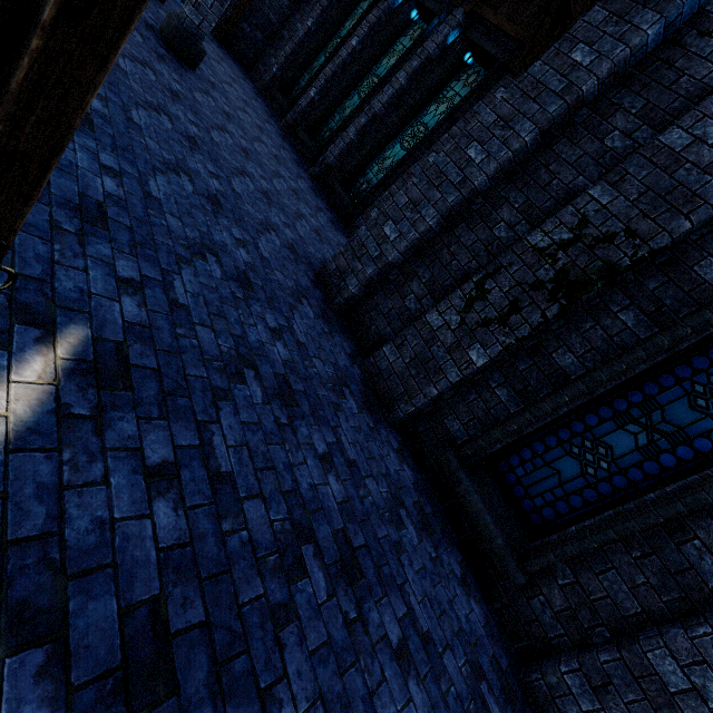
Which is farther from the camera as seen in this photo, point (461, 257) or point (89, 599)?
point (461, 257)

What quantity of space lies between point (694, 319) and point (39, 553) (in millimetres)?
4880

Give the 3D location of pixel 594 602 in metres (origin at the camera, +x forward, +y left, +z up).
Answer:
(3.50, -2.34, -2.41)

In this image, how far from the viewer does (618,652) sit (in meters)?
3.15

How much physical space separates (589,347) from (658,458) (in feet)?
4.43

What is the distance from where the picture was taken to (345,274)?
5.63 meters

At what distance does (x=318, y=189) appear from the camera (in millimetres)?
11008

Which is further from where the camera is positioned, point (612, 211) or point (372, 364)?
point (372, 364)

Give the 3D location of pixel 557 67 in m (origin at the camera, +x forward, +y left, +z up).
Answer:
(4.39, -2.47, 3.56)

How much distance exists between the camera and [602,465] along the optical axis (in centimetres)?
402

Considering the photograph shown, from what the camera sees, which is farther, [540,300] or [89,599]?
[540,300]

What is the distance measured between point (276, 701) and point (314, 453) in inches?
64.0

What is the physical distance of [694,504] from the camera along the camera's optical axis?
3.05 meters

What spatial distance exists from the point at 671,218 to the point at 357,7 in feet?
47.4

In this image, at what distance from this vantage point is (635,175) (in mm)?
3727

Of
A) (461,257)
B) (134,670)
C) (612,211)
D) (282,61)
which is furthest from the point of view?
(282,61)

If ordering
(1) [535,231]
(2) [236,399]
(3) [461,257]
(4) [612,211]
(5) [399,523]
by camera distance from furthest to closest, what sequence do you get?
(3) [461,257] → (1) [535,231] → (4) [612,211] → (5) [399,523] → (2) [236,399]

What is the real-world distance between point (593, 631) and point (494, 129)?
581 centimetres

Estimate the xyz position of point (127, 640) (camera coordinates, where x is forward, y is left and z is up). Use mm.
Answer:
(1478, 949, -1175)

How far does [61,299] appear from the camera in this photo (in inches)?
85.5

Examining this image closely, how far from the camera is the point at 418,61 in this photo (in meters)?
9.84

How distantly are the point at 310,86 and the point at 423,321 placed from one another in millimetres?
12435

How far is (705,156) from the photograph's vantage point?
135 inches
